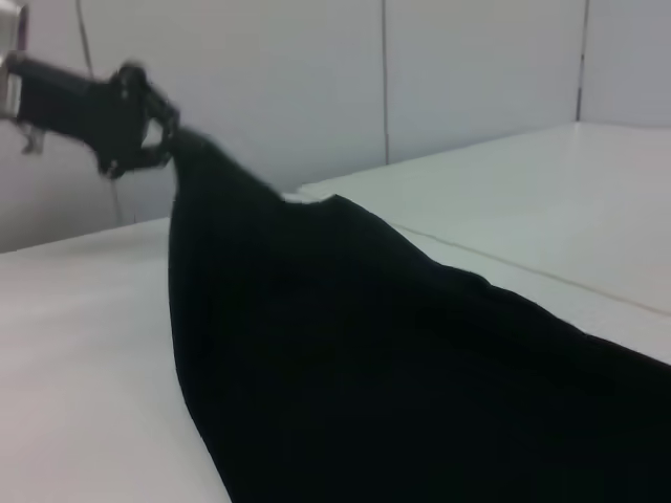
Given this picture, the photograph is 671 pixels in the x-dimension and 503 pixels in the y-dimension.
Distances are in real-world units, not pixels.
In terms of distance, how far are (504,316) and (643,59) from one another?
0.79m

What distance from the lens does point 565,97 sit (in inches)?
44.30

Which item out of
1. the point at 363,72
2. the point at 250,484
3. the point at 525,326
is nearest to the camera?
the point at 250,484

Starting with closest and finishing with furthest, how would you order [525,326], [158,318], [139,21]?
[525,326], [158,318], [139,21]

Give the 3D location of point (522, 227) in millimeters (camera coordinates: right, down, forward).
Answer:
(180, -25, 636)

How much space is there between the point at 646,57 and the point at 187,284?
859mm

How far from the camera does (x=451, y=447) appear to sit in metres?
0.33

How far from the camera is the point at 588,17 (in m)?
1.08

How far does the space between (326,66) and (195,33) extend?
0.610 ft

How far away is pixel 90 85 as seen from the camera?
0.54 metres

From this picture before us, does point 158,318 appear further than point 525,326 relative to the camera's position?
Yes

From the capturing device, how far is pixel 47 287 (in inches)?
22.95

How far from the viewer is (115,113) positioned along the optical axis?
0.55 metres

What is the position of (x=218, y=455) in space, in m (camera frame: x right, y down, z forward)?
(-0.065, 0.107, 0.338)

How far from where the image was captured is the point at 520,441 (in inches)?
12.83

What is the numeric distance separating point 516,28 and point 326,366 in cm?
80.8

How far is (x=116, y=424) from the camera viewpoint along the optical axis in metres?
0.37

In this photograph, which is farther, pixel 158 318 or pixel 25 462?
pixel 158 318

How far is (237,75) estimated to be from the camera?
82.0cm

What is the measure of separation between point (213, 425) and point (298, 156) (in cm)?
58.5

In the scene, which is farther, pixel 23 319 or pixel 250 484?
pixel 23 319

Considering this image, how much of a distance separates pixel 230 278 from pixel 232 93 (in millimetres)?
385

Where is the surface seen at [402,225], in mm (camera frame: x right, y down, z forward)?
(64, -29, 670)
